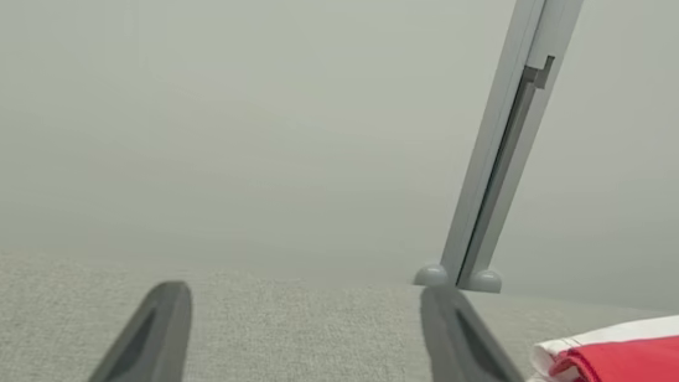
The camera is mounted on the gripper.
Operator: Camera distance of point x=415, y=66? Reply in plain English.
Robot: Relative to the camera, point x=415, y=66 sits at a depth of 65.1 centimeters.
Operator: Tell me the distance between the camera and point x=29, y=102. Reply in plain English.
Robot: The estimated depth of point x=29, y=102 from the camera is 62.7 centimeters.
Operator: In this picture, how far from the camera is point x=555, y=169? Reply in plain English.
Robot: Point x=555, y=169 sits 71.3 centimeters from the camera.
Operator: Point x=618, y=41 further away than point x=608, y=357? (yes/no)
Robot: yes
